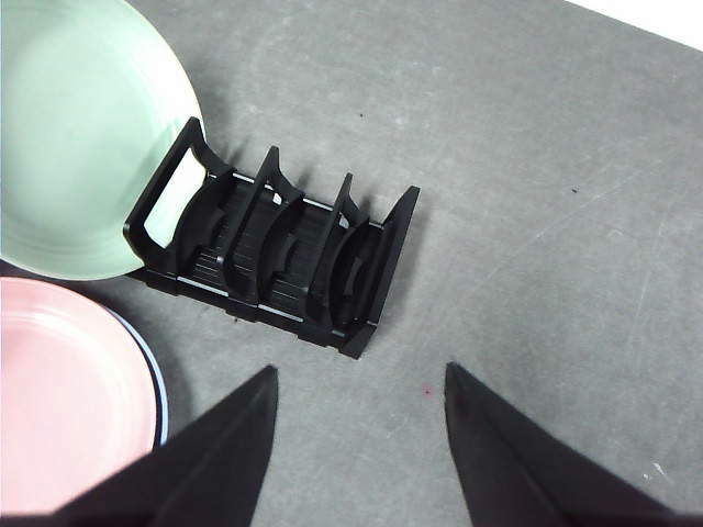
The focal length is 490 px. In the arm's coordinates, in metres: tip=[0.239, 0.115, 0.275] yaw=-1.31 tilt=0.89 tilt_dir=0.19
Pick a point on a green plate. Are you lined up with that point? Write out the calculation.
Green plate: pixel (77, 122)
Spot straight below the gripper: (323, 486)
Offset right in the picture: about -0.189 m
Offset up in the picture: about 0.222 m
Picture right, in the arm's axes = (cos(yaw), sin(yaw)) = (cos(-1.31), sin(-1.31)) = (0.258, -0.966)
Picture up, in the arm's axes = (-sin(yaw), cos(yaw)) = (0.966, 0.258)
Move = offset right * picture right + offset up * picture up = -0.189 * (0.258, -0.966) + 0.222 * (0.966, 0.258) = (0.166, 0.240) m
New position = tip + move = (0.239, 0.115) + (0.166, 0.240) = (0.405, 0.355) m
Length of the move = sqrt(0.166^2 + 0.240^2) = 0.292 m
Lined up (within 0.02 m)? 0.292 >= 0.02, so no
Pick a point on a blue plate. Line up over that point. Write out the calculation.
Blue plate: pixel (157, 384)
Spot straight below the gripper: (323, 486)
Offset right in the picture: about -0.115 m
Offset up in the picture: about 0.057 m
Picture right, in the arm's axes = (cos(yaw), sin(yaw)) = (cos(-1.31), sin(-1.31)) = (0.258, -0.966)
Picture up, in the arm's axes = (-sin(yaw), cos(yaw)) = (0.966, 0.258)
Move = offset right * picture right + offset up * picture up = -0.115 * (0.258, -0.966) + 0.057 * (0.966, 0.258) = (0.025, 0.126) m
New position = tip + move = (0.239, 0.115) + (0.025, 0.126) = (0.264, 0.241) m
Length of the move = sqrt(0.025^2 + 0.126^2) = 0.128 m
Lined up before the move (within 0.02 m)? 0.128 >= 0.02, so no
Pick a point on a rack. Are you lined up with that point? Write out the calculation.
Rack: pixel (280, 258)
Spot straight below the gripper: (323, 486)
Offset right in the picture: about -0.044 m
Offset up in the picture: about 0.163 m
Picture right, in the arm's axes = (cos(yaw), sin(yaw)) = (cos(-1.31), sin(-1.31)) = (0.258, -0.966)
Picture up, in the arm's axes = (-sin(yaw), cos(yaw)) = (0.966, 0.258)
Move = offset right * picture right + offset up * picture up = -0.044 * (0.258, -0.966) + 0.163 * (0.966, 0.258) = (0.146, 0.085) m
New position = tip + move = (0.239, 0.115) + (0.146, 0.085) = (0.385, 0.200) m
Length of the move = sqrt(0.146^2 + 0.085^2) = 0.169 m
Lined up (within 0.02 m)? 0.169 >= 0.02, so no
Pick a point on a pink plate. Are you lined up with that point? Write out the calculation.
Pink plate: pixel (55, 396)
Spot straight below the gripper: (323, 486)
Offset right in the picture: about -0.182 m
Offset up in the picture: about 0.048 m
Picture right, in the arm's axes = (cos(yaw), sin(yaw)) = (cos(-1.31), sin(-1.31)) = (0.258, -0.966)
Picture up, in the arm's axes = (-sin(yaw), cos(yaw)) = (0.966, 0.258)
Move = offset right * picture right + offset up * picture up = -0.182 * (0.258, -0.966) + 0.048 * (0.966, 0.258) = (-0.001, 0.188) m
New position = tip + move = (0.239, 0.115) + (-0.001, 0.188) = (0.238, 0.303) m
Length of the move = sqrt((-0.001)^2 + 0.188^2) = 0.188 m
Lined up (within 0.02 m)? 0.188 >= 0.02, so no
